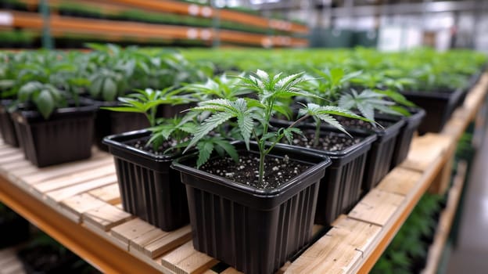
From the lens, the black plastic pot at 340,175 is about 20.3 in away.
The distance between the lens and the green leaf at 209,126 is 15.8 in.
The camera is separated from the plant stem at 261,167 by 17.3 in.
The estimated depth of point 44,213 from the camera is 25.2 in.
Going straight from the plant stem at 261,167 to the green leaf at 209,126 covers 2.9 in.
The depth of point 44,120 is 27.8 in.
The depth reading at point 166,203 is 19.5 in.
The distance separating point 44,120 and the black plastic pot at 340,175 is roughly 18.9 in.
